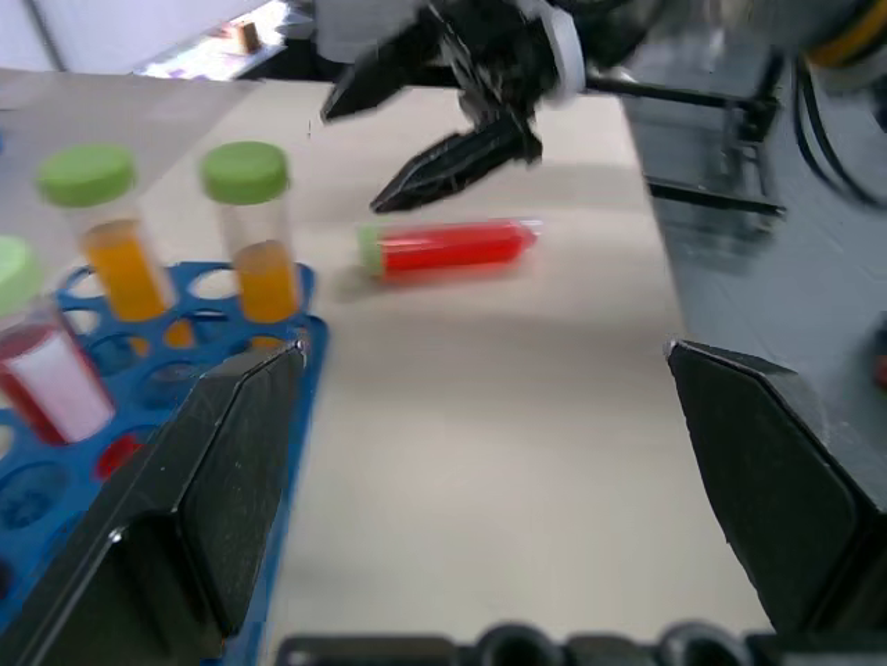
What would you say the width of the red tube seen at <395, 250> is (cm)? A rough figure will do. It measures about 3 cm.
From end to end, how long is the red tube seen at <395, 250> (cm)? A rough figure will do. 11 cm.
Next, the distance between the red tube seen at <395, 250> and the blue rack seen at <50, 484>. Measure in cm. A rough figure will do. ~21 cm
